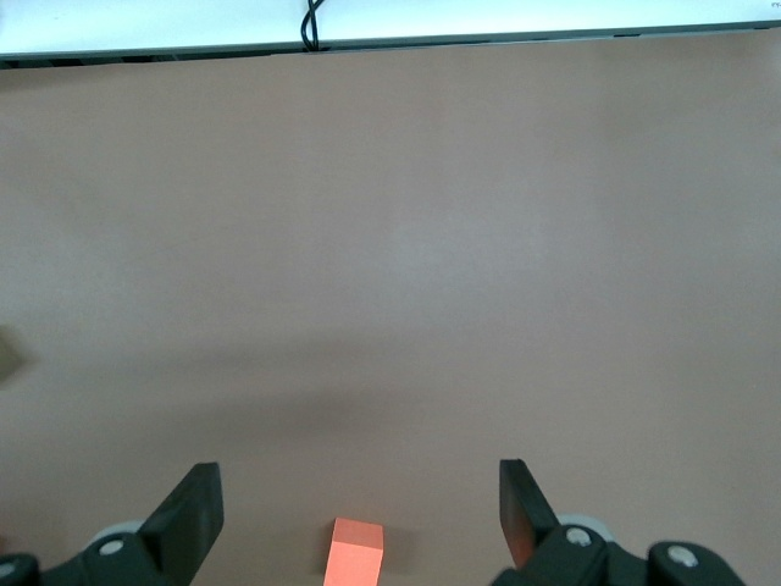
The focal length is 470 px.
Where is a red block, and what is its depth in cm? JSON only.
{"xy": [356, 542], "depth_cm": 56.8}
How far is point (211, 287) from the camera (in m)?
0.606
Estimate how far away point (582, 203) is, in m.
0.612
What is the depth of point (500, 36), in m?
0.607
